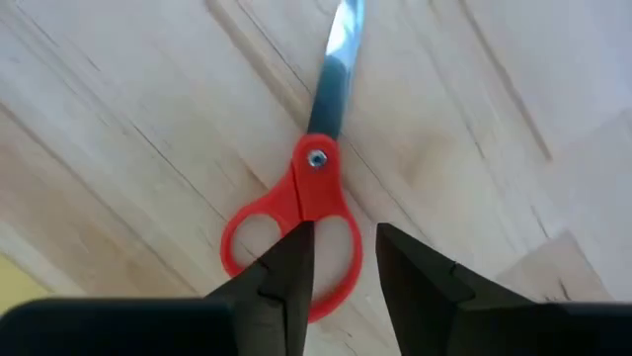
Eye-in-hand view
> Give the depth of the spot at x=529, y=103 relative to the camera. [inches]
4.7 inches
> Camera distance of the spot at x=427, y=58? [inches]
4.5 inches
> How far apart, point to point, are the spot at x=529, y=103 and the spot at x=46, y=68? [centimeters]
17.5 centimeters
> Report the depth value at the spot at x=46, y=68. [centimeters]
11.0 centimeters
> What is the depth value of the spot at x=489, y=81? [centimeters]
11.7 centimeters
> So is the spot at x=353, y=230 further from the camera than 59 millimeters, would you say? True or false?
true
